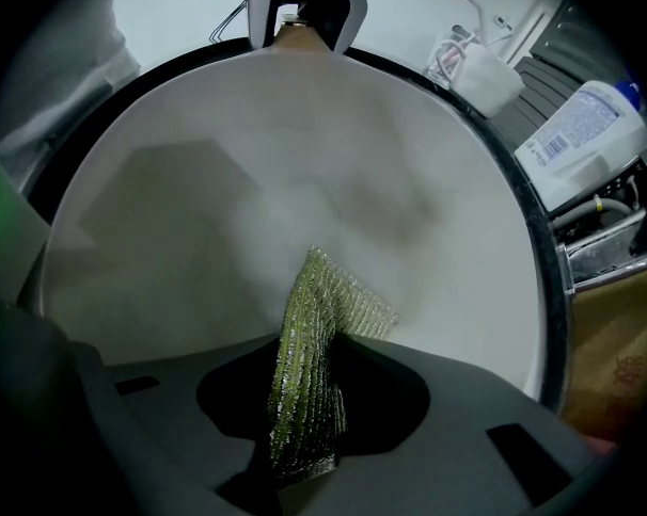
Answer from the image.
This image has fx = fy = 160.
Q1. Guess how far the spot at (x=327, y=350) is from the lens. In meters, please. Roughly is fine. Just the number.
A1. 0.10

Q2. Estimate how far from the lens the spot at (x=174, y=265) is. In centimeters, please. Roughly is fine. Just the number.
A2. 10

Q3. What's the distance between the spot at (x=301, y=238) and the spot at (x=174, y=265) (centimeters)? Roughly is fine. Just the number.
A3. 11

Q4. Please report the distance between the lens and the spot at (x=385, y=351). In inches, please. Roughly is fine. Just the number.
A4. 3

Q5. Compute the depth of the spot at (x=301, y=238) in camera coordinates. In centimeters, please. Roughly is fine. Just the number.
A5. 13

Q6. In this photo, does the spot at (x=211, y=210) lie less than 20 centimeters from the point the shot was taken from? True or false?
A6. true

